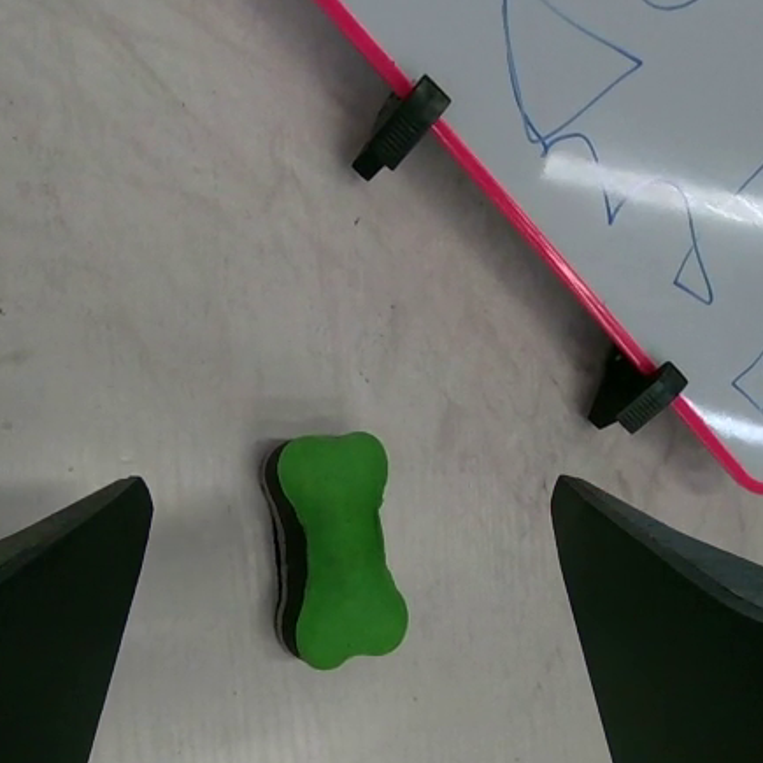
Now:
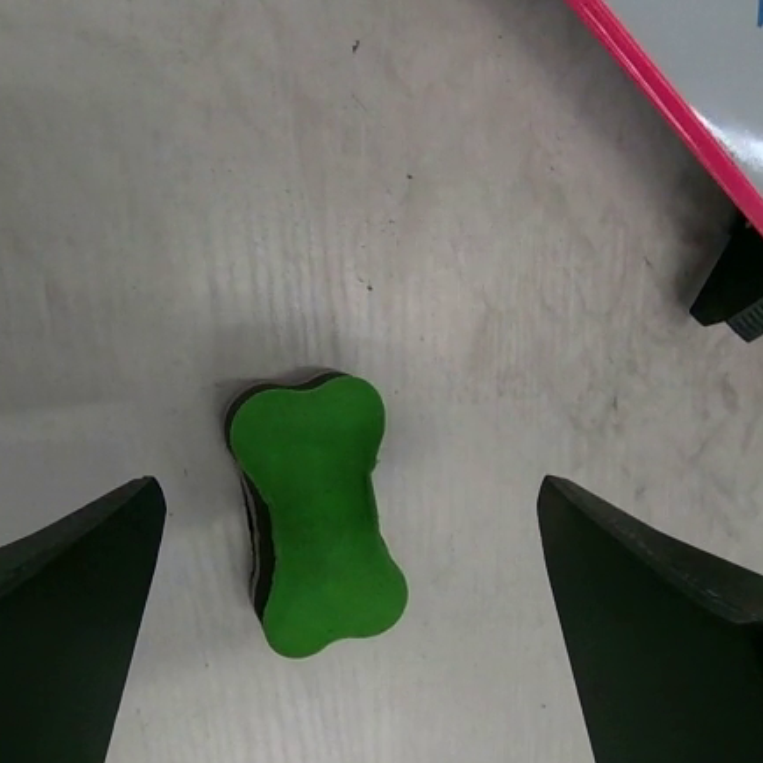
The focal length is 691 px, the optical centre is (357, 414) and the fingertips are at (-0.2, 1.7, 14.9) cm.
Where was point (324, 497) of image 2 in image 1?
[346, 525]
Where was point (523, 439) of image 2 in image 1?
[481, 508]
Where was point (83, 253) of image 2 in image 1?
[169, 333]
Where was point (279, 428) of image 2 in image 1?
[313, 463]
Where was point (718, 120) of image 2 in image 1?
[590, 277]
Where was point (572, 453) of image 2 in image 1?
[518, 523]
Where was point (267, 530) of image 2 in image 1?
[300, 552]
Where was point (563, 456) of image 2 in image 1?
[511, 525]
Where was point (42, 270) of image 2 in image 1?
[139, 343]
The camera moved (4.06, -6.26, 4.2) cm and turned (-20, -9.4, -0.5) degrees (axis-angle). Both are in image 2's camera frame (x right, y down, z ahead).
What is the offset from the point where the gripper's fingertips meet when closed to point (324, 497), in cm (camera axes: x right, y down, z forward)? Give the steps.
Same point in image 1: (346, 525)
Lens distortion: small
With the camera's turn undone = (346, 525) rotated by (20, 9.4, 0.5) degrees = (462, 281)
Shift in y = 281 - 497 = -216 px
Pixels from centre = 281 - 414 = -133 px
Depth = (focal length × move down - pixels from centre × move ahead) / shift = (691 × (-6.26) - (-133) × 4.2) / (-216) = (-4325.66 - (-558.6)) / (-216) = -3767.06 / (-216) = 17.4 cm
Right of the camera = (x - centre x) × depth / focal length = (324 - 357) × 17.4 / 691 = -0.8 cm
Down from the camera = (y - centre y) × depth / focal length = (497 - 414) × 17.4 / 691 = 2.1 cm
Offset = (right, down, depth) - fingertips = (-0.8, 2.1, 17.4) - (-0.2, 1.7, 14.9) = (-0.6, 0.4, 2.5) cm
If I closed now, would that point be between the fingertips? no
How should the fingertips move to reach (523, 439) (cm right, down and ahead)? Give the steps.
Same point in image 1: (481, 508)
Lens distortion: small
With the camera's turn undone = (481, 508) rotated by (20, 9.4, 0.5) degrees = (607, 264)
Shift in y = 264 - 439 = -175 px
Pixels from centre = 264 - 414 = -150 px
Depth = (focal length × move down - pixels from centre × move ahead) / shift = (691 × (-6.26) - (-150) × 4.2) / (-175) = (-4325.66 - (-630)) / (-175) = -3695.66 / (-175) = 21.1 cm
Right of the camera = (x - centre x) × depth / focal length = (523 - 357) × 21.1 / 691 = 5.1 cm
Down from the camera = (y - centre y) × depth / focal length = (439 - 414) × 21.1 / 691 = 0.8 cm
Offset = (right, down, depth) - fingertips = (5.1, 0.8, 21.1) - (-0.2, 1.7, 14.9) = (5.3, -0.9, 6.2) cm
If I closed now, would that point be between the fingertips? no
